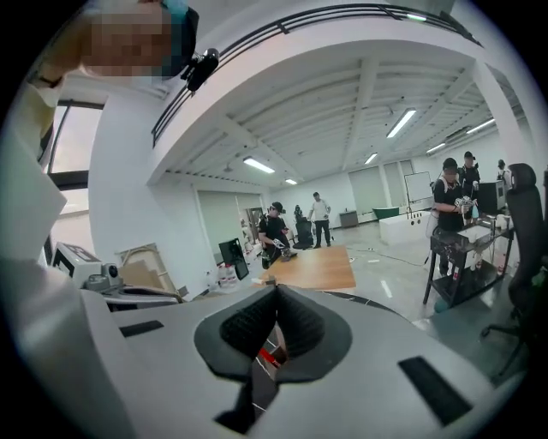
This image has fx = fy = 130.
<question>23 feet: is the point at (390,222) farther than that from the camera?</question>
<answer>No</answer>
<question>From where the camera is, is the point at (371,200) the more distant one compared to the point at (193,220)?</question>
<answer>Yes</answer>
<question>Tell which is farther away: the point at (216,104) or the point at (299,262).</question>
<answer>point at (299,262)</answer>
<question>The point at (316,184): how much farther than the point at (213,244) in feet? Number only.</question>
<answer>6.6</answer>
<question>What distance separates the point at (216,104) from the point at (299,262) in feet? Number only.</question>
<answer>7.0</answer>
